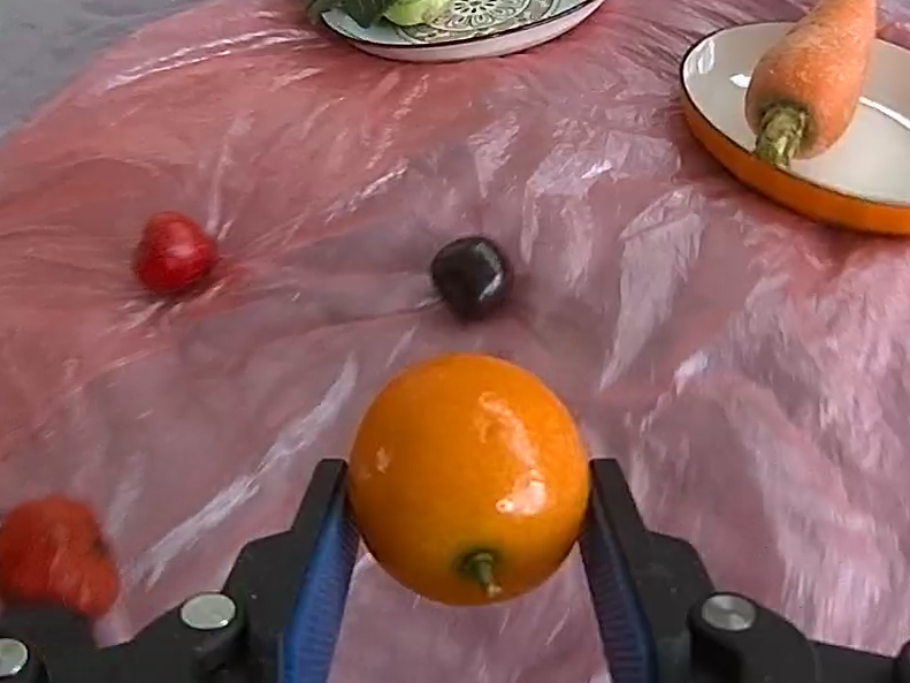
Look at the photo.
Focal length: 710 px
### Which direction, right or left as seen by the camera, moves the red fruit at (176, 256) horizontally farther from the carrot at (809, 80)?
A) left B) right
A) left

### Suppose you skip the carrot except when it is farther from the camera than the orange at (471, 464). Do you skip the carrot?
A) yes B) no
B) no

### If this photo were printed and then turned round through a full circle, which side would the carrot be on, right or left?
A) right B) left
A) right

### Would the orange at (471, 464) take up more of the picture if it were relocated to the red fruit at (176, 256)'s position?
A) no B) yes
A) no

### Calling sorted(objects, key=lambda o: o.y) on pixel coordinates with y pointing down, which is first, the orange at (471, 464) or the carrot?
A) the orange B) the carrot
B) the carrot

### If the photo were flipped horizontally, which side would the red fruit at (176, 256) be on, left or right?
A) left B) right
B) right

